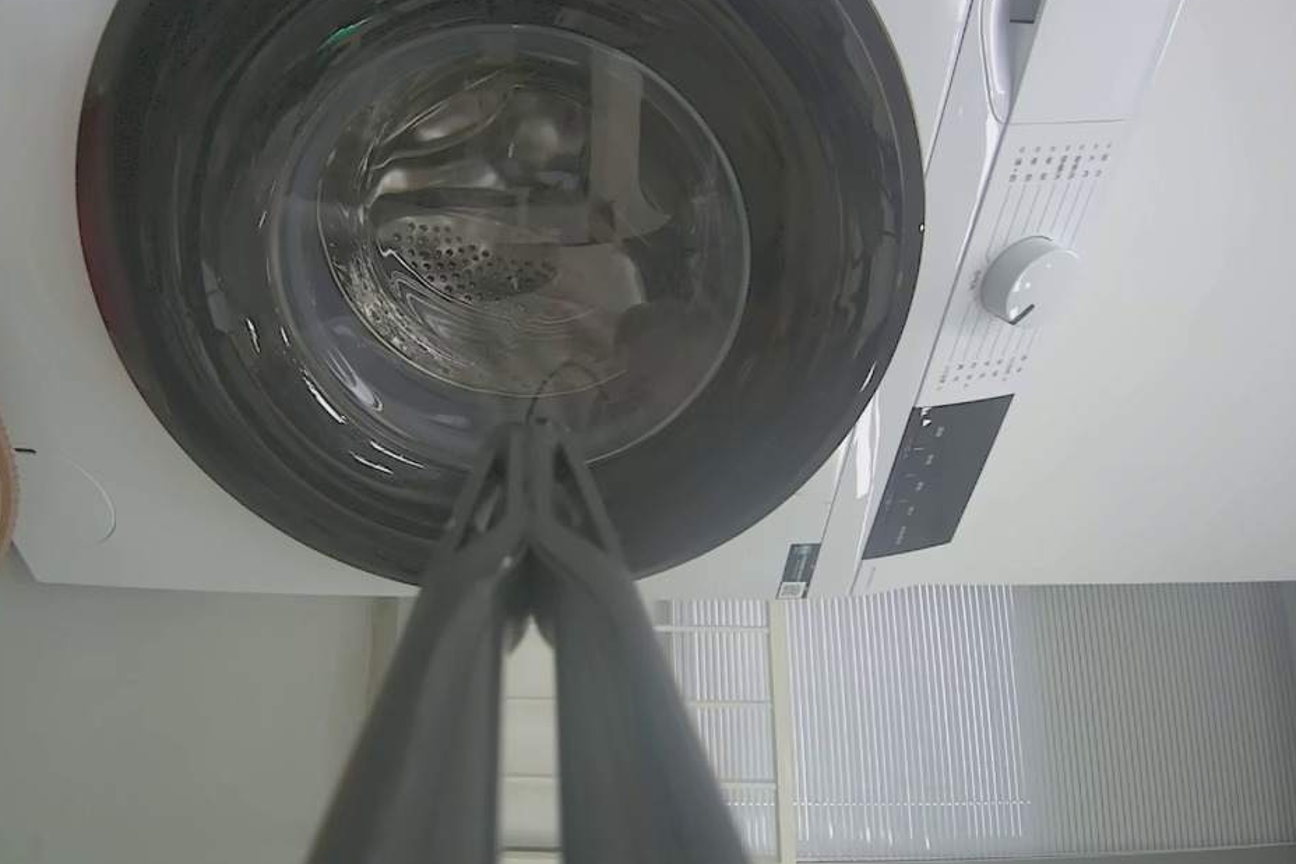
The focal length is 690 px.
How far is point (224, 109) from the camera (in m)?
0.366
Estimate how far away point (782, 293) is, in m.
0.420
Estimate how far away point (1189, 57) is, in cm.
38.6
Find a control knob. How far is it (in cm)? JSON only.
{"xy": [1028, 281], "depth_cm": 43.3}
